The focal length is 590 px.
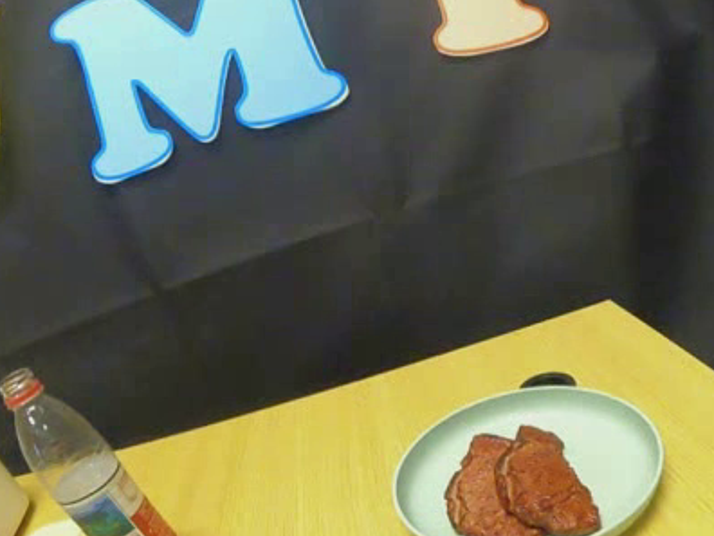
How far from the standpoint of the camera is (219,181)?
2.411 ft

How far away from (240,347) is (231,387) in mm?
67

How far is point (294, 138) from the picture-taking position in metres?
0.73

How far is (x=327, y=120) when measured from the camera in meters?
0.73

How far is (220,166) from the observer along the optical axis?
733mm

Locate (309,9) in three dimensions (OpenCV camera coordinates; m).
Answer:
(-0.070, -0.393, 0.705)

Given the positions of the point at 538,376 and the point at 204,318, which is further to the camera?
the point at 204,318

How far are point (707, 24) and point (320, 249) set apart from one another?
0.67m

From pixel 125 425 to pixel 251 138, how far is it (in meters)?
0.49

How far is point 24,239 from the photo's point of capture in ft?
2.39

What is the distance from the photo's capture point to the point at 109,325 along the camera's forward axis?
0.76m

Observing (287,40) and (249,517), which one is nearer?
(249,517)

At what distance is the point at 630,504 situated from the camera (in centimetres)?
31.6

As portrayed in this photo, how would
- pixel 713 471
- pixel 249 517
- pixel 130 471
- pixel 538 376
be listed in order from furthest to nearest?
pixel 130 471, pixel 538 376, pixel 249 517, pixel 713 471

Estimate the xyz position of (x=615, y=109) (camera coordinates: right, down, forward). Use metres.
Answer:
(0.350, -0.259, 0.723)

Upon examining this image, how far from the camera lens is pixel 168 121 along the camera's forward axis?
2.371 ft

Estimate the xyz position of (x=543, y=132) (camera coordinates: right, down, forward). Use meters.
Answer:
(0.243, -0.210, 0.730)

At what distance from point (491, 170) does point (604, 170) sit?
0.533 feet

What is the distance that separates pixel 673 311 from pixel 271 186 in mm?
596

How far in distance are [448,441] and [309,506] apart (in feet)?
0.45

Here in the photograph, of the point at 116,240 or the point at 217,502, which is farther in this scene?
the point at 116,240

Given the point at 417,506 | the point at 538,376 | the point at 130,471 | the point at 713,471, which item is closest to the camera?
the point at 713,471

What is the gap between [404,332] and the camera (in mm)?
772
